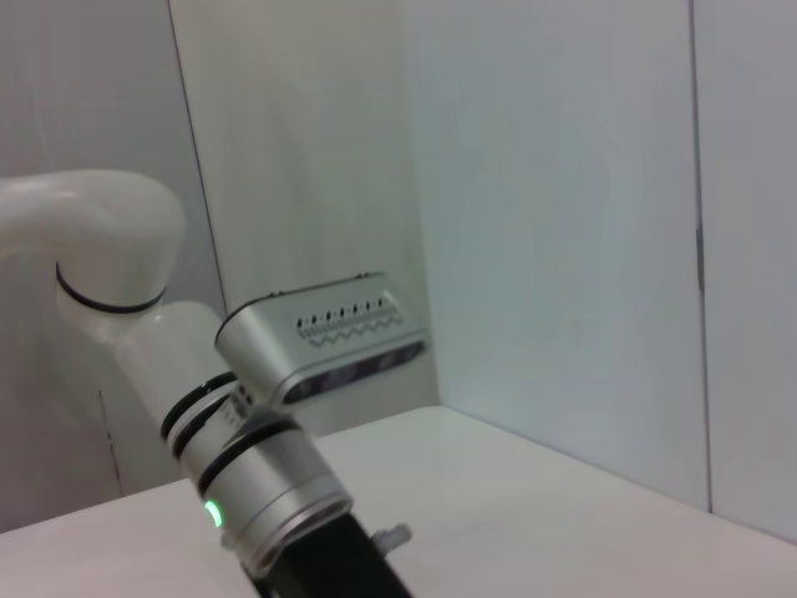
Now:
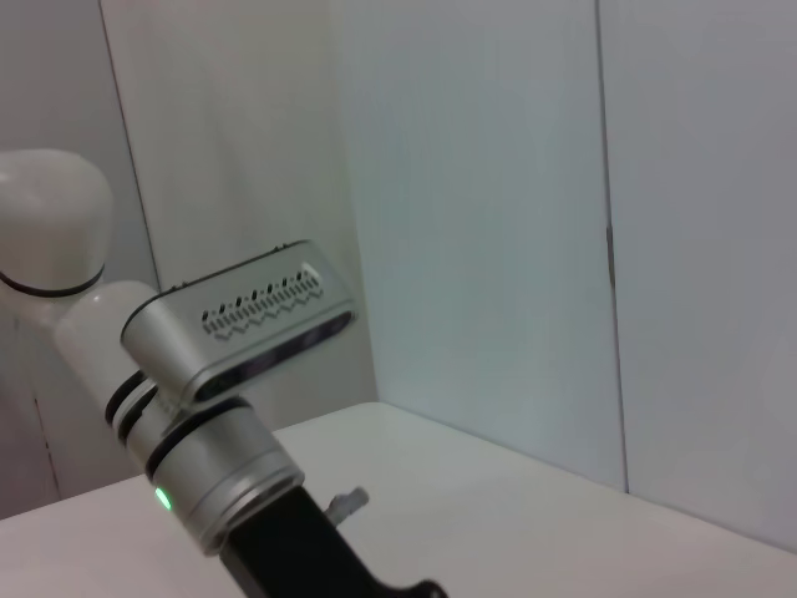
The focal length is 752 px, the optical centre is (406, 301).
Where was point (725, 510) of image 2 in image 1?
out of view
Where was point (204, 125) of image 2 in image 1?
[267, 123]
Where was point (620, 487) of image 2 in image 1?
[703, 506]
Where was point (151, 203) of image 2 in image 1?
[213, 201]
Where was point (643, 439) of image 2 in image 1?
[731, 456]
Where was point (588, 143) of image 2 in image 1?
[677, 138]
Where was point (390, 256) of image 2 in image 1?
[455, 256]
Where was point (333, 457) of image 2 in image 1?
[394, 463]
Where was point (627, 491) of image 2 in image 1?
[710, 511]
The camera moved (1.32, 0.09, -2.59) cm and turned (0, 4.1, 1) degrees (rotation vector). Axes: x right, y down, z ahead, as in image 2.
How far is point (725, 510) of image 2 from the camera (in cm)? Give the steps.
In image 1: out of view, so can't triangulate
Estimated depth ≈ 55.8 cm
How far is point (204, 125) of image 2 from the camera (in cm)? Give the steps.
In image 1: (267, 123)
Lens distortion: small
Corrected for the turn = (267, 123) rotated by (0, -4.1, -1) degrees = (207, 123)
Shift in x = 207 − 204 = 3 px, too small to triangulate
Estimated depth ≈ 159.8 cm
